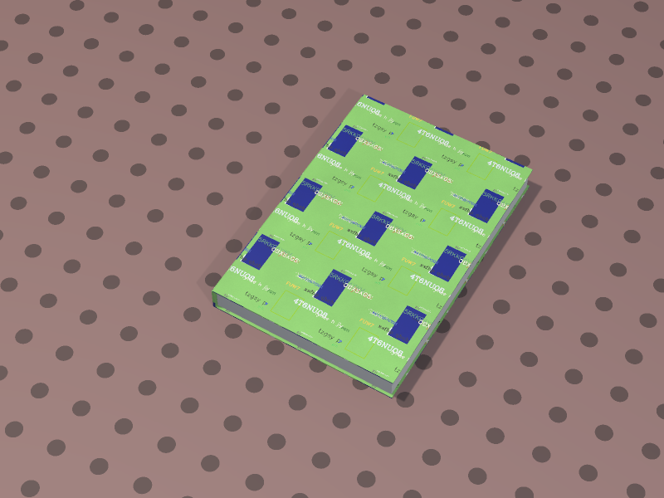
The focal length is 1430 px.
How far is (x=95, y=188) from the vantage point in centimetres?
99.5

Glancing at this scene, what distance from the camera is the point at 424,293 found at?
92.3 cm

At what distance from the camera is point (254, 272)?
932 millimetres

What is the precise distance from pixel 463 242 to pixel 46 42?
0.361 m

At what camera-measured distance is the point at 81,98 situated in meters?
1.043

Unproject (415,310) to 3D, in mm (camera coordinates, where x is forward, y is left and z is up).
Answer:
(915, -53, -40)

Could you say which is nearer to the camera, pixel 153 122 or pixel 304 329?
pixel 304 329

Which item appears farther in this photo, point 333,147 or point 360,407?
point 333,147

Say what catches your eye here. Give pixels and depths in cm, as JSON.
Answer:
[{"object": "book", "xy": [373, 243], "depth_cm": 94.6}]

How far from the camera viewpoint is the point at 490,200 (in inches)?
38.06

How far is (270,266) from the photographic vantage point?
93.5cm

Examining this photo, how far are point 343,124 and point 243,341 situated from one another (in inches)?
7.07

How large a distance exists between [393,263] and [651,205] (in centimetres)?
19.2

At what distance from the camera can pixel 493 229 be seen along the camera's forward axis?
0.953 m

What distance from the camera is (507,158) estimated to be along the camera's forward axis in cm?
101.3

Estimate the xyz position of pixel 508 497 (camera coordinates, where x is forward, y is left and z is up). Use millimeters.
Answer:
(861, -106, -150)

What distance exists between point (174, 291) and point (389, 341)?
0.150 meters
